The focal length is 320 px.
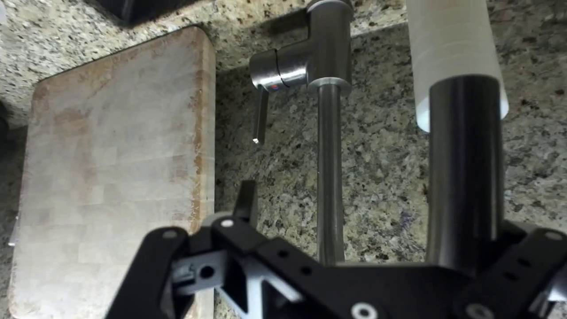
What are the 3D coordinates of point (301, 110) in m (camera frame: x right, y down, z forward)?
(0.020, -0.063, 0.415)

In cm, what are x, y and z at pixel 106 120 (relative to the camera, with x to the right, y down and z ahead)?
(-25.3, -5.6, 46.0)

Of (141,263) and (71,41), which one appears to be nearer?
(141,263)

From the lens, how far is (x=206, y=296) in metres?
0.355

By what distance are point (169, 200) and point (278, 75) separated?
194 millimetres

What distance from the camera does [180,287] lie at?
0.102 meters

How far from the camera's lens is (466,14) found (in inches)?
9.86

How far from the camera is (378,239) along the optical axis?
1.062 feet

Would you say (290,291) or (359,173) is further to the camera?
(359,173)

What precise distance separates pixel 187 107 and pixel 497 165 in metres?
0.341

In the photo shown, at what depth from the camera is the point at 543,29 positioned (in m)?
0.320

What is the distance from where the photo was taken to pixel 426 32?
10.42 inches

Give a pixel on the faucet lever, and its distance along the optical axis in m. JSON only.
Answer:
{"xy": [262, 115], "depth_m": 0.376}

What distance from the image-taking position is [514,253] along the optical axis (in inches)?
3.66

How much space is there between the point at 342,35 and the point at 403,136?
12.5cm

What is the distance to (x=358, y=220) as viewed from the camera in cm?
33.9

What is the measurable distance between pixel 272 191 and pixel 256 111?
0.321 feet

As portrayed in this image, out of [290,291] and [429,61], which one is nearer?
[290,291]
